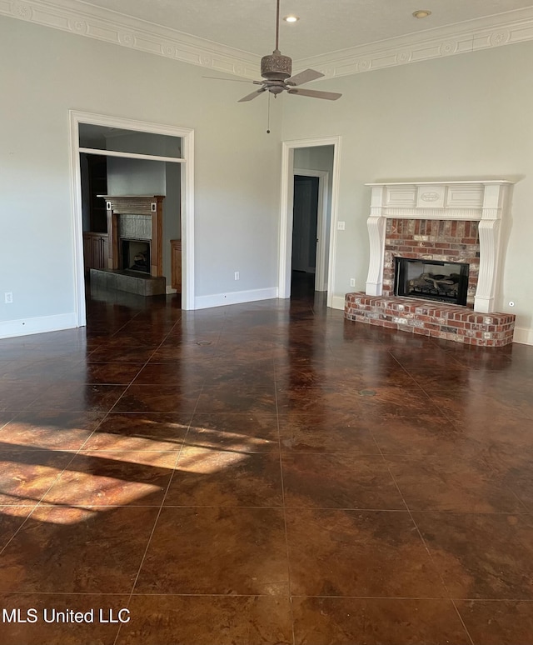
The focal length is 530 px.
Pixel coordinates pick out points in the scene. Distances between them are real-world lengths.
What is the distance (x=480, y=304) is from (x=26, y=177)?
199 inches

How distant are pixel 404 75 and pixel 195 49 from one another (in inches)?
104

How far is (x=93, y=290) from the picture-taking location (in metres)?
9.11

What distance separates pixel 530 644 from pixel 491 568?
392mm

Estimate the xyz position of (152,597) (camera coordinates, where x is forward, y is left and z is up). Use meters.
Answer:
(1.94, 0.41, -1.00)

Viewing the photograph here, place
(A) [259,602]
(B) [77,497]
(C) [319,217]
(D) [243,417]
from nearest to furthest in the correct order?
(A) [259,602] < (B) [77,497] < (D) [243,417] < (C) [319,217]

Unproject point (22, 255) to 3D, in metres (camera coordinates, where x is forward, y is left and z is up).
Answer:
(5.60, 2.57, 0.70)

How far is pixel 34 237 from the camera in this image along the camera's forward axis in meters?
5.66

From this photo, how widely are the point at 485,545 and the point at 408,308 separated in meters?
4.28

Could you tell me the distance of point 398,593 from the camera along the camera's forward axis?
1990 mm

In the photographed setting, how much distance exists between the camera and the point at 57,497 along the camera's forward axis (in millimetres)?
2590

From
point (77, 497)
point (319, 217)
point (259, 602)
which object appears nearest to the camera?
point (259, 602)

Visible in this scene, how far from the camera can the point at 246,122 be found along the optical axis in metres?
7.58

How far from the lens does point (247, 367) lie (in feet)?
15.8

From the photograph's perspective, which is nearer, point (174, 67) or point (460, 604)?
point (460, 604)

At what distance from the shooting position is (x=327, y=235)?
378 inches

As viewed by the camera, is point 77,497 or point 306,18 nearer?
point 77,497

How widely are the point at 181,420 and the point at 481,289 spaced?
3.97 m

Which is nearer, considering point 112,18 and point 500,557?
point 500,557

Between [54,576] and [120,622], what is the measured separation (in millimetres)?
375

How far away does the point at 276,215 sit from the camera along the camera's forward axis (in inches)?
328

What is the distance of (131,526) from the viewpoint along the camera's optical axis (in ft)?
7.76

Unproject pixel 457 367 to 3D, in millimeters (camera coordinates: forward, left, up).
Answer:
(4949, -1775, -422)
